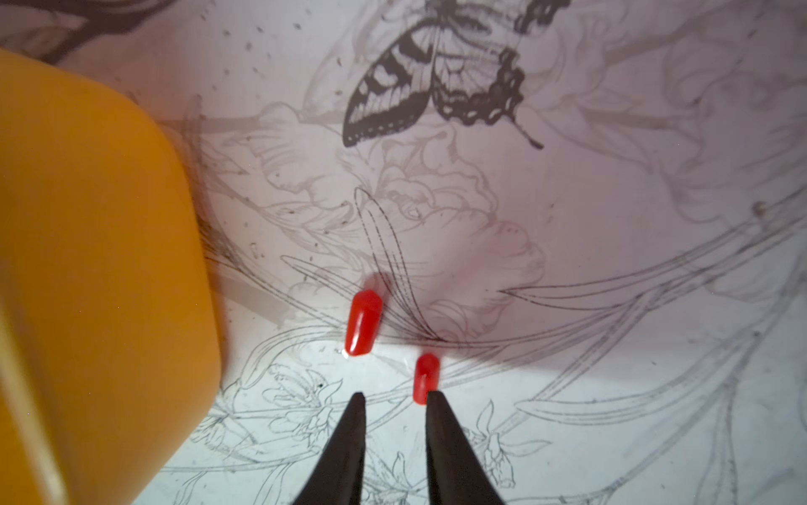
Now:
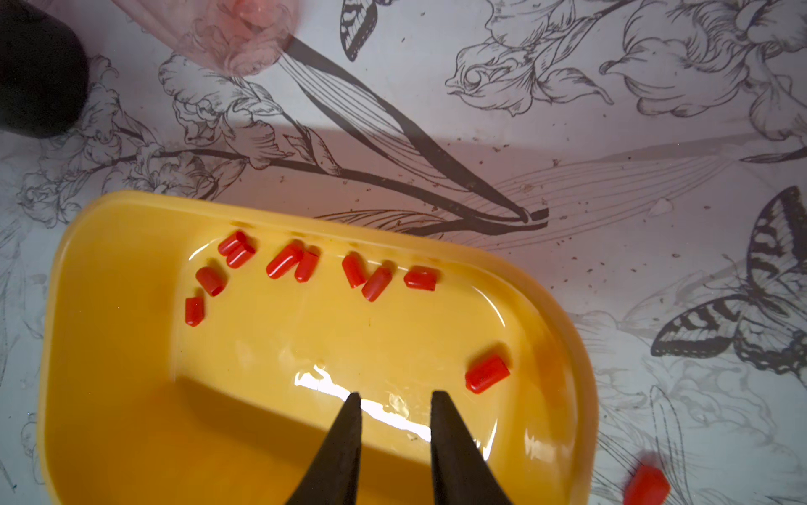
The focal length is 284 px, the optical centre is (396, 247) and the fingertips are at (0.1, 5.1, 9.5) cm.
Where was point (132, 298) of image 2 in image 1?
out of view
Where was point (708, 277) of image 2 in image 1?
[385, 4]
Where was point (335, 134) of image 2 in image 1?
out of view
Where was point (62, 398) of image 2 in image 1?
out of view
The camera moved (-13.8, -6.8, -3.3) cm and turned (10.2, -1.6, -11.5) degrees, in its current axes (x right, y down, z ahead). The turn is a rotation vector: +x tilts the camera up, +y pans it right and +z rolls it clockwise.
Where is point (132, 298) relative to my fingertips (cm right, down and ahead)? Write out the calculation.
Match in image 1: out of view, so can't triangulate
Depth ≈ 17.1 cm
Right of the camera ≈ -16.0 cm
Down from the camera ≈ 2.9 cm
Offset = (right, down, depth) - fingertips = (-16.0, 2.9, 17.1) - (0.1, 5.1, 9.5) = (-16.1, -2.2, 7.6) cm
Would the fingertips close on that exact spot? no
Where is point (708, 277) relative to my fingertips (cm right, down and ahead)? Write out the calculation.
Match in image 1: (385, 4)
Lens distortion: small
With the camera's turn undone = (385, 4) rotated by (-10.2, 1.6, 11.5) degrees = (432, 83)
Disparity in x = 432 - 708 = -276 px
Pixels from centre = 432 - 396 = 36 px
Depth = (focal length · move right - pixels from centre · move ahead) / disparity = (284 · (-13.8) - 36 · (-3.3)) / (-276) = (-3919.2 - (-118.8)) / (-276) = -3800.4 / (-276) = 13.8 cm
Right of the camera = (x - centre x) · depth / focal length = (708 - 396) · 13.8 / 284 = 15.2 cm
Down from the camera = (y - centre y) · depth / focal length = (277 - 247) · 13.8 / 284 = 1.5 cm
Offset = (right, down, depth) - fingertips = (15.2, 1.5, 13.8) - (0.1, 5.1, 9.5) = (15.1, -3.6, 4.3) cm
Would the fingertips close on that exact spot? no
